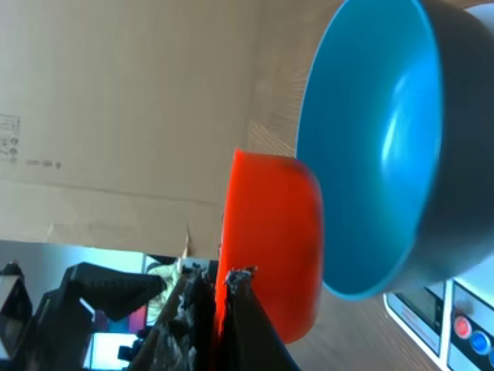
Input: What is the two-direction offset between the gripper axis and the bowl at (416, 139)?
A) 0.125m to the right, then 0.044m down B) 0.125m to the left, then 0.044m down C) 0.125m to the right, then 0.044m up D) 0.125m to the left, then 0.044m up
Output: A
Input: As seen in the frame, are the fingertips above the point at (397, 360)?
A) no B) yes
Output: B
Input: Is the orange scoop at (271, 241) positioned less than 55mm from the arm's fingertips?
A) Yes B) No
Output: A
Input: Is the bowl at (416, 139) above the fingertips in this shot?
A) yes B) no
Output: A
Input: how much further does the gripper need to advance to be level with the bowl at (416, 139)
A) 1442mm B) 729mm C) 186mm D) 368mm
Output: C
